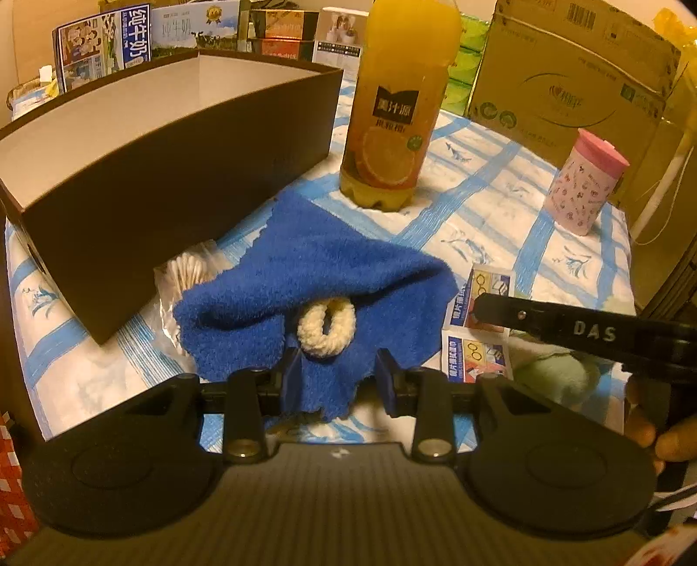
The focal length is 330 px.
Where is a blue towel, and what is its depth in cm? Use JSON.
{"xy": [238, 321], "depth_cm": 16.9}
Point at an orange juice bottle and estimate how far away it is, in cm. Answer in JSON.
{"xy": [412, 38], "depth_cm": 21.7}
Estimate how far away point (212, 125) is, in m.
0.196
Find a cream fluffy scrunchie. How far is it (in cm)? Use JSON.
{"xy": [318, 345], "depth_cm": 19.9}
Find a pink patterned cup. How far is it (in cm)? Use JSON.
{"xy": [593, 167], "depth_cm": 32.1}
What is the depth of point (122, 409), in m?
0.065
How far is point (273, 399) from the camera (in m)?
0.090
